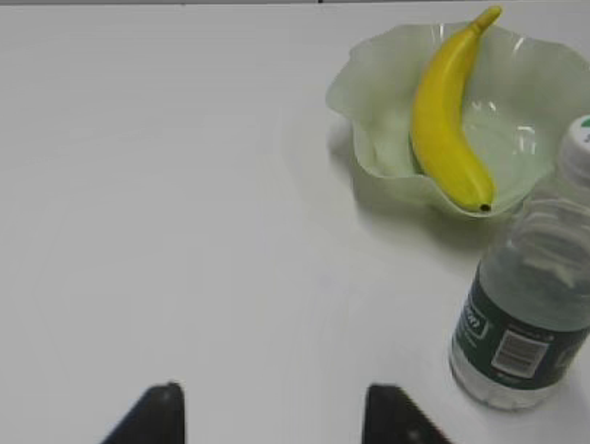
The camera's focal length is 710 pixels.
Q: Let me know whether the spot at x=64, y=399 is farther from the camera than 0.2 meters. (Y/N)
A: Y
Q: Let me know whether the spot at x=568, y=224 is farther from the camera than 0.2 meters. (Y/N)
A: Y
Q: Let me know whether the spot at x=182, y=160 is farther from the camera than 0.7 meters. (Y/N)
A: N
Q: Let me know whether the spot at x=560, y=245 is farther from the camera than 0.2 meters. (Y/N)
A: Y
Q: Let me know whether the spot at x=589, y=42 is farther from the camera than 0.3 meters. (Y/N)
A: Y
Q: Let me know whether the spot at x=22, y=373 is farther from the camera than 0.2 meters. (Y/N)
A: Y
